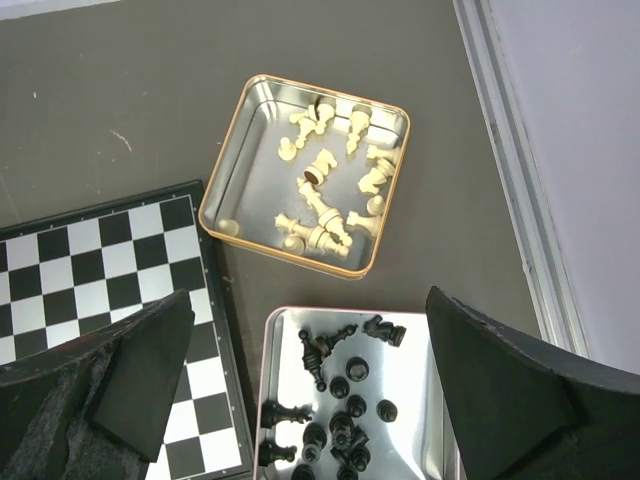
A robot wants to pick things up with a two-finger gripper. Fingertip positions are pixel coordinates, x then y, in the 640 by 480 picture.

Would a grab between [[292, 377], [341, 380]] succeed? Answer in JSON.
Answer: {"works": false, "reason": "slips"}

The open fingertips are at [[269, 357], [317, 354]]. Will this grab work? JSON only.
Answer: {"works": false, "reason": "finger_hits_object"}

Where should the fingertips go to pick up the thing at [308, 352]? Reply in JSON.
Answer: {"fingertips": [[293, 356], [342, 357]]}

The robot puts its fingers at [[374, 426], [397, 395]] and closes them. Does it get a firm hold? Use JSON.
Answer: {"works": true}

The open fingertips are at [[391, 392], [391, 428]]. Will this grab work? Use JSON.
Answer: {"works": true}

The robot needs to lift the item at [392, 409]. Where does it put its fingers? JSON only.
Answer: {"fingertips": [[376, 383], [397, 437]]}

